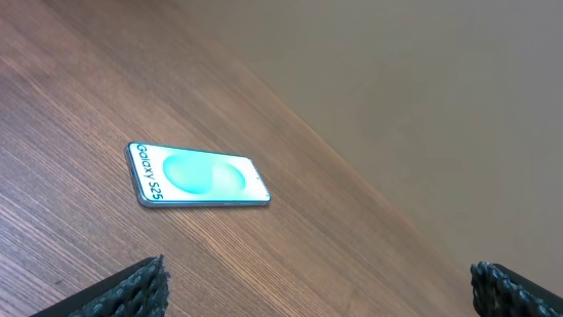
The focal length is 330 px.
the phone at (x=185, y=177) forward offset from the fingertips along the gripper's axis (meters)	0.20
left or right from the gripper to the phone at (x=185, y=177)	left
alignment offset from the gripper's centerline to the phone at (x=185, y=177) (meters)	left: 0.14; down: 0.08
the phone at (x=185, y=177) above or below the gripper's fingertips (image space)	above
